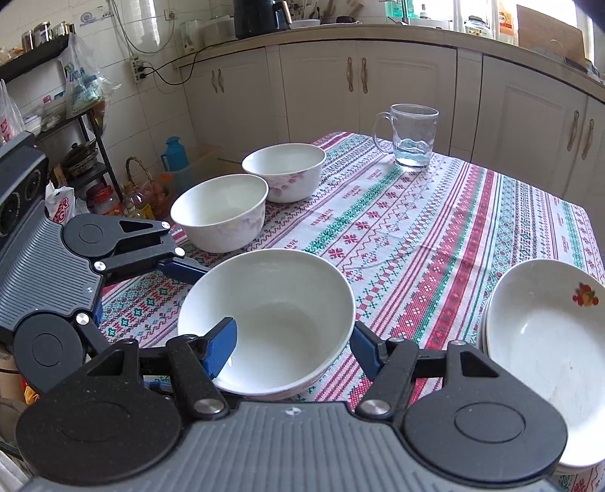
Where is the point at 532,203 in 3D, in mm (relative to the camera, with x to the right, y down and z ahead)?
(380, -89, 319)

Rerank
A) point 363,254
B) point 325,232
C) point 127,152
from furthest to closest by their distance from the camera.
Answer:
point 127,152 → point 325,232 → point 363,254

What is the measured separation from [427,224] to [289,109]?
3.601 ft

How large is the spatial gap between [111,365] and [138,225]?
139 mm

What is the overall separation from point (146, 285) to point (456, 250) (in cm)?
34.0

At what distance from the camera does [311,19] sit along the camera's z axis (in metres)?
1.015

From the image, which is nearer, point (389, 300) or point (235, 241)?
point (389, 300)

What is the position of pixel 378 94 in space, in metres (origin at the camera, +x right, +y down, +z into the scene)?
(0.318, -0.613, 0.878)

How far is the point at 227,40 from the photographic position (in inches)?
45.71

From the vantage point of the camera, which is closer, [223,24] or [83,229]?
[83,229]

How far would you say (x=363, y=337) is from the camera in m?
0.118

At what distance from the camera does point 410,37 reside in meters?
0.638

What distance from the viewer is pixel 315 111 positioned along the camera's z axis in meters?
1.097

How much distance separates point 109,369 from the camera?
0.240 feet

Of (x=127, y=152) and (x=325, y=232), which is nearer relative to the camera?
(x=325, y=232)

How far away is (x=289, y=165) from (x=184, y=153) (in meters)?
1.386

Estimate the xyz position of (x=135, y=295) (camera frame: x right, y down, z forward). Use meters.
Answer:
(-0.170, 0.039, 0.271)

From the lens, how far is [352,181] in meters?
0.400

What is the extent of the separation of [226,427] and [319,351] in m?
0.113

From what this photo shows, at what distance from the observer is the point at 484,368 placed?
0.068m

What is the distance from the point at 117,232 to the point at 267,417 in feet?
0.561

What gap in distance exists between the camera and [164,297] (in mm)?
267

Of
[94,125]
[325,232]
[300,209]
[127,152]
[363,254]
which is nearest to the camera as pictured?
[363,254]
